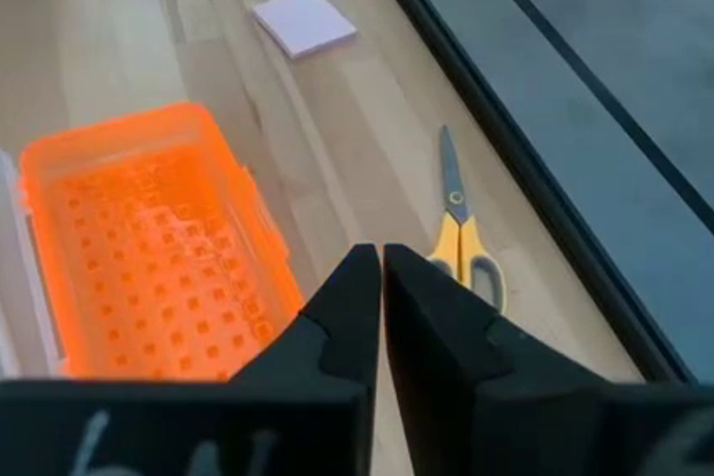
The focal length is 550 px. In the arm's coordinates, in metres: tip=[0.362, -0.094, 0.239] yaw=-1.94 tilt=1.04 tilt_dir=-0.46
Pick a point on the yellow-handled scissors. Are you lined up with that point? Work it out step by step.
Yellow-handled scissors: at (457, 229)
Where the gripper would land, going straight down: below the picture
Offset right in the picture ≈ 0.132 m
Offset up in the picture ≈ 0.184 m
Picture right, in the arm's axes = (cos(yaw), sin(yaw)) = (cos(-1.94), sin(-1.94)) = (-0.361, -0.933)
Picture up, in the arm's axes = (-sin(yaw), cos(yaw)) = (0.933, -0.361)
Move = offset right * picture right + offset up * picture up = 0.132 * (-0.361, -0.933) + 0.184 * (0.933, -0.361) = (0.124, -0.190) m
New position = tip + move = (0.362, -0.094) + (0.124, -0.190) = (0.486, -0.284) m
Distance to move = sqrt(0.124^2 + (-0.190)^2) = 0.227 m
Lined up (within 0.02 m)? 0.227 >= 0.02, so no
